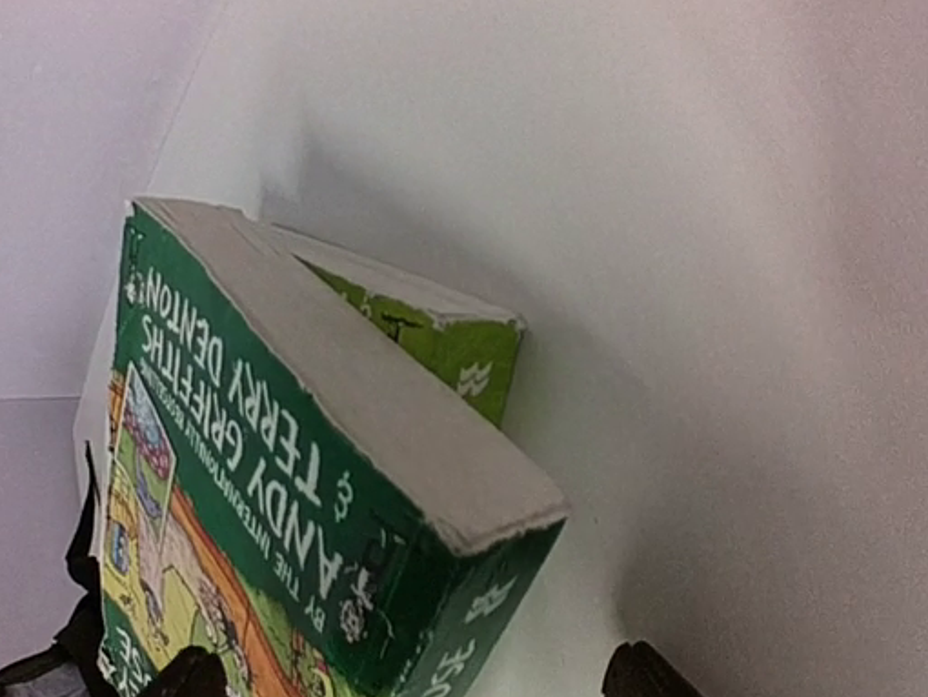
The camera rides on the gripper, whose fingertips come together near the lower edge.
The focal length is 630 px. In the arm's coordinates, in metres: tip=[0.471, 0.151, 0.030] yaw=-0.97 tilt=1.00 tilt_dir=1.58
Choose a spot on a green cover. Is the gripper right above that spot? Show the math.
Green cover: pixel (262, 546)
Going straight down, the gripper lands at: (435, 675)
Error right in the image ≈ -0.028 m
Error up in the image ≈ 0.019 m
Image right, in the arm's axes = (cos(yaw), sin(yaw)) = (cos(-0.97), sin(-0.97)) = (0.565, -0.825)
Image up, in the arm's axes = (-sin(yaw), cos(yaw)) = (0.825, 0.565)
Move = error right × image right + error up × image up = -0.028 × (0.565, -0.825) + 0.019 × (0.825, 0.565) = (0.000, 0.034) m
Goal = tip + move = (0.471, 0.151) + (0.000, 0.034) = (0.471, 0.185) m
Distance to move = √(0.000² + 0.034²) = 0.034 m
Lined up (within 0.02 m)? 0.034 ≥ 0.02, so no
